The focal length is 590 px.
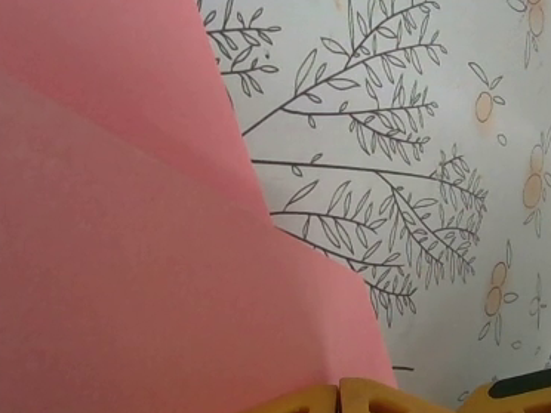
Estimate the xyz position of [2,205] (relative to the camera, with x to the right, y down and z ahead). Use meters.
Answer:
(-0.031, 0.000, 0.069)

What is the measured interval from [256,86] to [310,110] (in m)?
0.013

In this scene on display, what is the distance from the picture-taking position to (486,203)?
0.513 feet

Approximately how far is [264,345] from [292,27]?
53 millimetres

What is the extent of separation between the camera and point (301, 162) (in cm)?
10.6

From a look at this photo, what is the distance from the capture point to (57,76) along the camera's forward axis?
0.251ft

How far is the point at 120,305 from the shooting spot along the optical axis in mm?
78

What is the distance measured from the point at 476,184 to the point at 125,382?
10.7cm

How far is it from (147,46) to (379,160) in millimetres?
57

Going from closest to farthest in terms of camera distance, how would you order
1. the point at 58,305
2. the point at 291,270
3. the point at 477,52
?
the point at 58,305, the point at 291,270, the point at 477,52

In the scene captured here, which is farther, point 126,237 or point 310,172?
point 310,172

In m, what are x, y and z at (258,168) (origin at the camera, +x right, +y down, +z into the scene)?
(-0.003, -0.007, 0.100)

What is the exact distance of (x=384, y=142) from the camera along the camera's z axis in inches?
4.80

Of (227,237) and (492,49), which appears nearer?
(227,237)

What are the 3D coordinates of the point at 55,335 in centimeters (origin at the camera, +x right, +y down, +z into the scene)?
(-2.6, 1.5, 7.3)

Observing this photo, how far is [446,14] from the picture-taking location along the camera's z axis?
0.426 ft

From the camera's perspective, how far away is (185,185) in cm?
8.6

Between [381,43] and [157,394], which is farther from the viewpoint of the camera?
[381,43]

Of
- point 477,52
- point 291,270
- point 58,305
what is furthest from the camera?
point 477,52

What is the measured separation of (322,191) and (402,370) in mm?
56

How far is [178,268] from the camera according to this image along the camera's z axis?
0.276 ft

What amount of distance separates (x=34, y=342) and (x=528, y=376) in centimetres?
12.1

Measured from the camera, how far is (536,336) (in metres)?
0.195
